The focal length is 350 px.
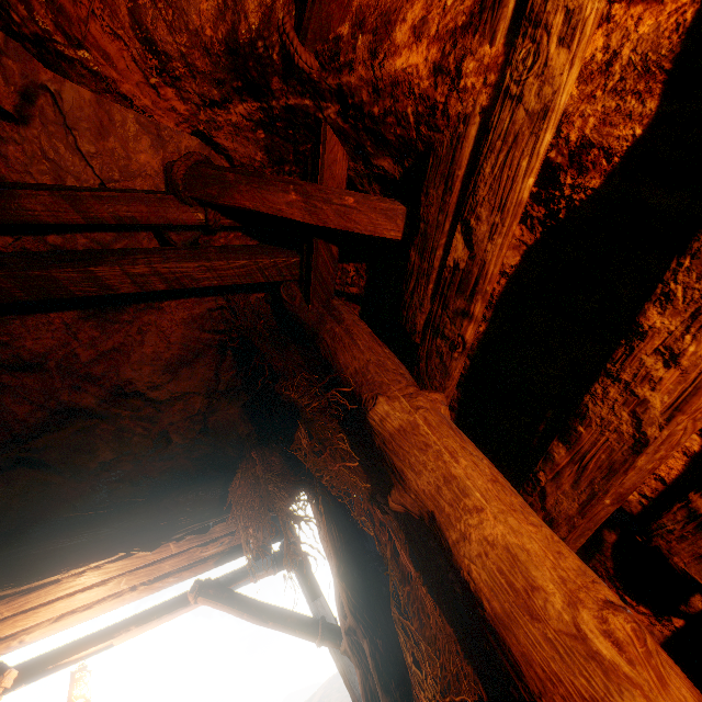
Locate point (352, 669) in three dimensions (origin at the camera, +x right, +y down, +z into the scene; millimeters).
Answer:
(20, 3894, 4289)

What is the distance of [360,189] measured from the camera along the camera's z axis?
6.54ft

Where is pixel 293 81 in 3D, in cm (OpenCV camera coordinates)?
(-26, -122, 159)

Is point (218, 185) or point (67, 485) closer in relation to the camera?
point (218, 185)

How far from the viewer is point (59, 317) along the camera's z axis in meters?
2.20

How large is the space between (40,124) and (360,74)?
152 centimetres

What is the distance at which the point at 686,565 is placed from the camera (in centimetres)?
91

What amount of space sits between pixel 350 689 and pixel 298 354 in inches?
170

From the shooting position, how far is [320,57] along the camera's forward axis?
147 centimetres

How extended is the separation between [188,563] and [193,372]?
3.43 meters

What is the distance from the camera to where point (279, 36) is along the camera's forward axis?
1.47 metres

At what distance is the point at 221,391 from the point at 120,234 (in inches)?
55.6

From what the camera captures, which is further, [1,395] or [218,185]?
[1,395]

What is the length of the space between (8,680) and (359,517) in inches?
210

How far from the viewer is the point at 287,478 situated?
2660 mm

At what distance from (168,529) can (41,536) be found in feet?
3.10

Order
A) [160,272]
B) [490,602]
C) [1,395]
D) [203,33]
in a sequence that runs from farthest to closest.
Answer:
[1,395] → [160,272] → [203,33] → [490,602]

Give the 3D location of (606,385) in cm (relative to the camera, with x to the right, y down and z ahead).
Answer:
(72, 10, 100)

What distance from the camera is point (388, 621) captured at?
8.21 feet

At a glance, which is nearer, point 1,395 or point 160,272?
point 160,272

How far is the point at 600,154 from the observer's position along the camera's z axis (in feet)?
3.40

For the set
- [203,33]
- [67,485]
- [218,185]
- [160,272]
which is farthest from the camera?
[67,485]

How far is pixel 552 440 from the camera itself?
119 cm
